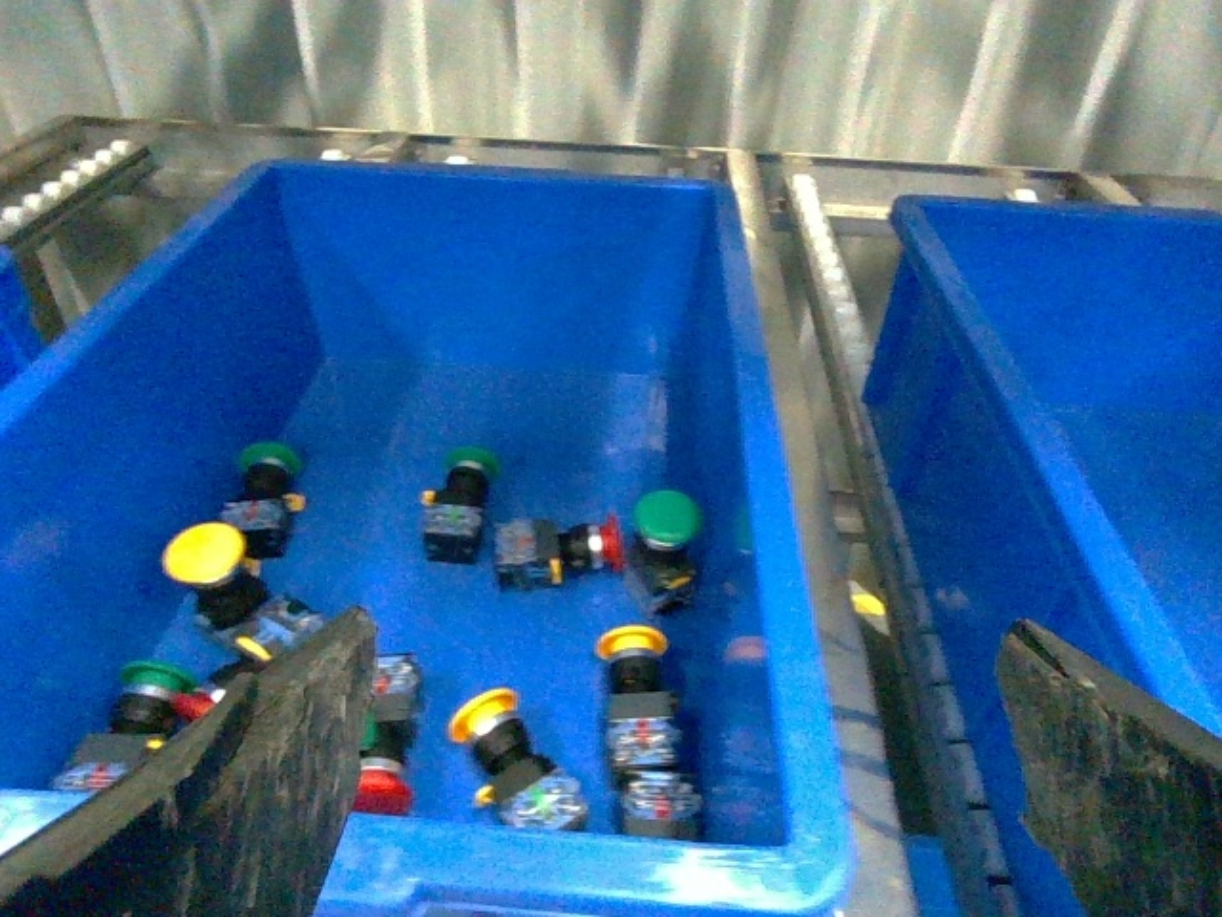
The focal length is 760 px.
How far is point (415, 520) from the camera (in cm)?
52.1
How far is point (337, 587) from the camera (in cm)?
46.8
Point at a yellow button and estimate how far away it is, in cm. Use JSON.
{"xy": [205, 553], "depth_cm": 40.9}
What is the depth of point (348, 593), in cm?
46.6
